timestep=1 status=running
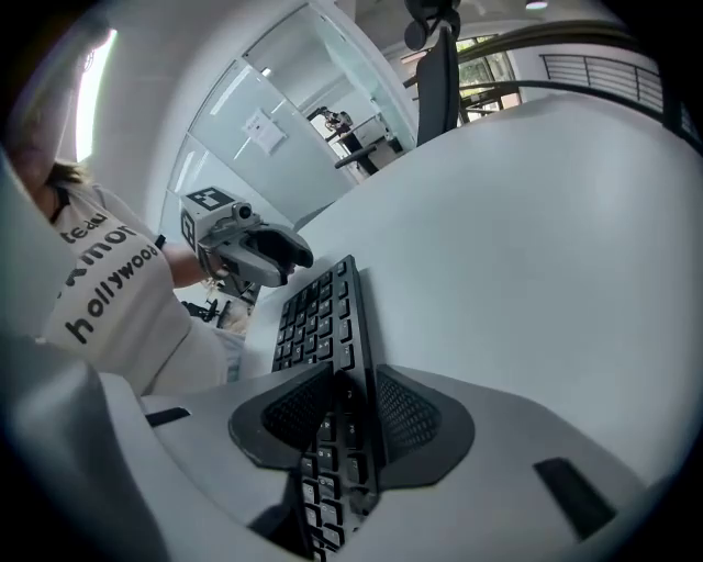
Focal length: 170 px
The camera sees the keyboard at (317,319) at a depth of 145 mm.
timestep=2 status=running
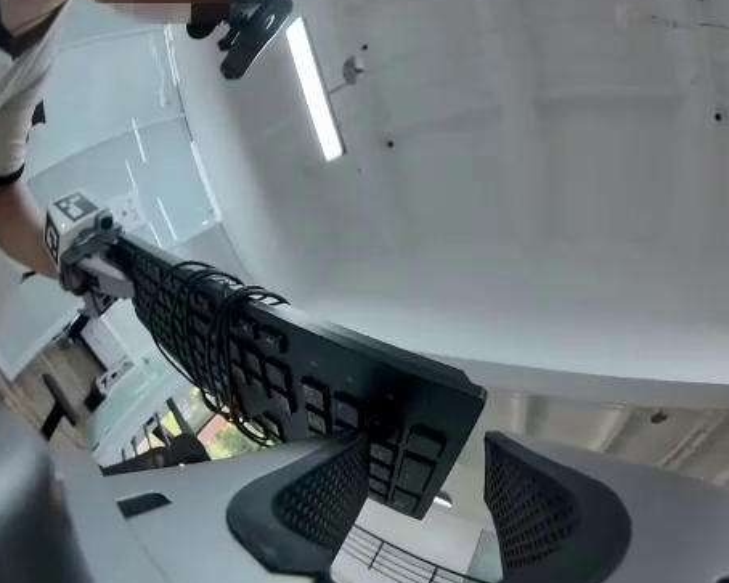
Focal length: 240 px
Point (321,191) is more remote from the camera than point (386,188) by 384 mm.
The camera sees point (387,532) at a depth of 3889 mm.
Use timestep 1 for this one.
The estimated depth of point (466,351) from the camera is 87 mm.
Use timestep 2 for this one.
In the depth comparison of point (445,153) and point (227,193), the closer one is point (445,153).
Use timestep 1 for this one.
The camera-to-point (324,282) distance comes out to 157 mm.
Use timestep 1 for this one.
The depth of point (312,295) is 158 mm.
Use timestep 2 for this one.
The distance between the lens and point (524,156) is 1507 mm.
